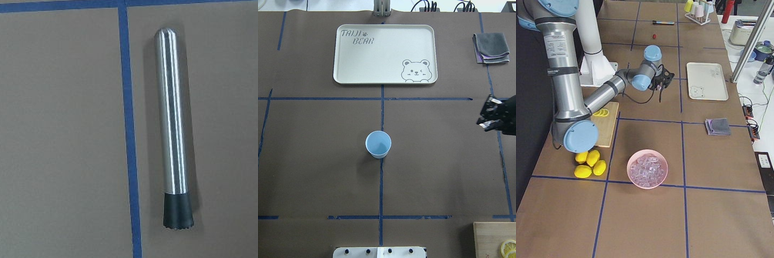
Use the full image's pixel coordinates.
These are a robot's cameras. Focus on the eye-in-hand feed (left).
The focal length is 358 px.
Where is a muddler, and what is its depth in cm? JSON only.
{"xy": [175, 135], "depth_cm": 37.6}
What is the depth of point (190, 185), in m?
0.392
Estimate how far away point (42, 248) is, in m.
0.384
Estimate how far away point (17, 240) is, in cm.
38.2
